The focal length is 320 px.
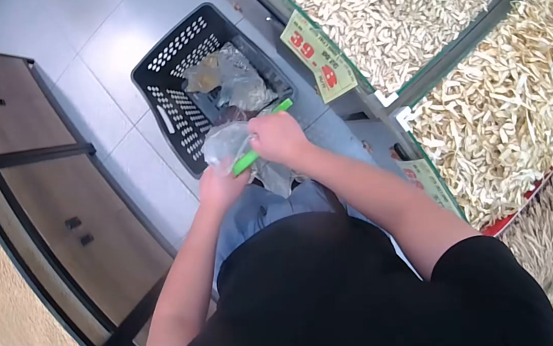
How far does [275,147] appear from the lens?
579mm

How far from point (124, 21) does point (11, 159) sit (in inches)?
39.41

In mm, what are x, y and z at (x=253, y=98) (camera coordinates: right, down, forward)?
(-93, -308, 1280)

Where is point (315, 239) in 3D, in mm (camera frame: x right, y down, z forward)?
(67, 113, 525)

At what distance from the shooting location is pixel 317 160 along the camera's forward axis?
0.538 metres

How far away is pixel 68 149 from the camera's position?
1.241m

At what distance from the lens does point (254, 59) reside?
1.296 m

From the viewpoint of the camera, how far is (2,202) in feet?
2.371

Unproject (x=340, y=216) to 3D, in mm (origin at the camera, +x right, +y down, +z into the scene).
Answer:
(113, 76, 541)

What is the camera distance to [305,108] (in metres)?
1.414

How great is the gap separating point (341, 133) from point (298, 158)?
94.7 centimetres

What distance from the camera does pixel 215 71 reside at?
127.0 centimetres

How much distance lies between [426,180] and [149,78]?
3.076 ft

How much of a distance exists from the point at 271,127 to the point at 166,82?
30.07 inches

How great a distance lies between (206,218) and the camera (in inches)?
21.08

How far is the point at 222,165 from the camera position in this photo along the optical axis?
1.954 feet
